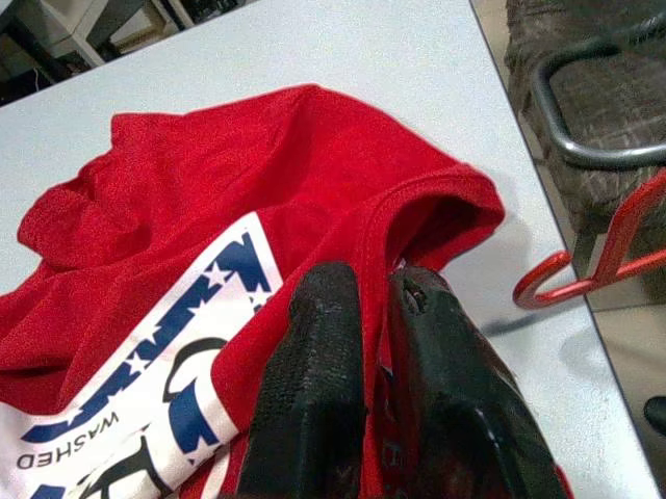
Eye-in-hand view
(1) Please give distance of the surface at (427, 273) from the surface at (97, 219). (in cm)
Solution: 24 centimetres
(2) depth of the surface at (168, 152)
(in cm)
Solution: 28 centimetres
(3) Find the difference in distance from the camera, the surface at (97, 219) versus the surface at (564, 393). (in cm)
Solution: 11 centimetres
